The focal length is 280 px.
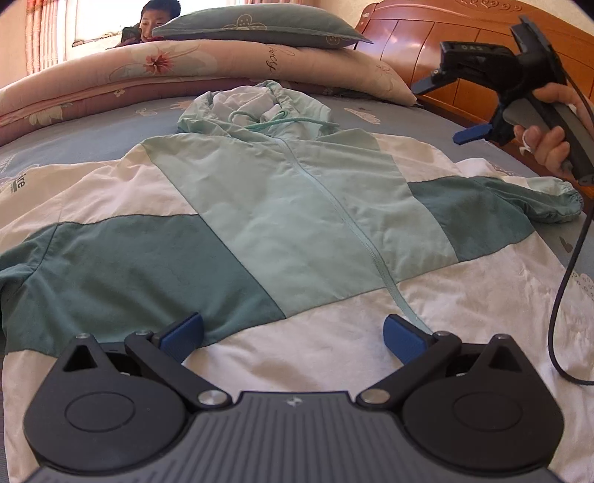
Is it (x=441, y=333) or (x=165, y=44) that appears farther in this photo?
(x=165, y=44)

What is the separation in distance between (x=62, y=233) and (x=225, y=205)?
142 millimetres

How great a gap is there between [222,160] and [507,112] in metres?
0.33

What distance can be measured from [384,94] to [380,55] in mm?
558

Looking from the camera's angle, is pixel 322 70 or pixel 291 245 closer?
pixel 291 245

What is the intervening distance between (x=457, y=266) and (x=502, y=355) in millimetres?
147

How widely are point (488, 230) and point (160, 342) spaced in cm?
31.4

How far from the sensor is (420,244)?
210 millimetres

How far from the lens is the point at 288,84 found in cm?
78.2

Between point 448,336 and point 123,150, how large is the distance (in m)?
0.43

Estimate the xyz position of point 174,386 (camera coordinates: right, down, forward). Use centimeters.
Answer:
(-3.2, 3.7, 6.2)

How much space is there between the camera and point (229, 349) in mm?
130

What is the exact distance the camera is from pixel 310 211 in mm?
227

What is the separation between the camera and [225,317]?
0.14m

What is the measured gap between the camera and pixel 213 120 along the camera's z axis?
0.35 meters

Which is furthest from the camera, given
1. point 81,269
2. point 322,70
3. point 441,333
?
point 322,70

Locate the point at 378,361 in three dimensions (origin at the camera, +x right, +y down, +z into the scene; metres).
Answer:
(0.045, 0.059, 0.133)

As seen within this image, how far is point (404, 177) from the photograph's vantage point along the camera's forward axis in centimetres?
30.1

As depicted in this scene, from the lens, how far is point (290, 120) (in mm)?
364

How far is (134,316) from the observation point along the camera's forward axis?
0.436 feet

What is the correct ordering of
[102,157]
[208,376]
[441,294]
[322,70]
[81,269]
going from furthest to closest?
[322,70] > [102,157] > [441,294] > [81,269] > [208,376]

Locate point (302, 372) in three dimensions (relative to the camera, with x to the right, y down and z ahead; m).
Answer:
(0.004, 0.060, 0.126)
